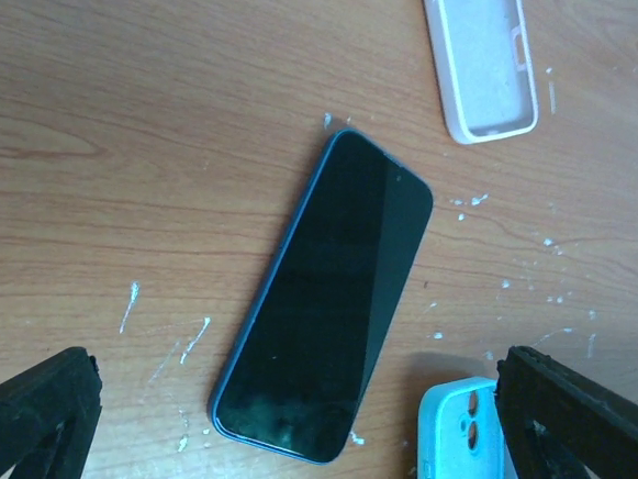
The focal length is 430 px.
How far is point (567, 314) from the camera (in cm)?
31.0
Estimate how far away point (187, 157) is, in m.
0.175
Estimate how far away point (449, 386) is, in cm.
22.3
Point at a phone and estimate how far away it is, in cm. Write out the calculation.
Pixel: (287, 397)
Edge pixels: (265, 448), (392, 159)
Span in the image = √((392 − 265)² + (448 − 159)²) = 316 px
True span ≈ 14.6 cm
Distance = focal length × true span ÷ span in the image = 430 × 14.6 ÷ 316 = 19.9 cm
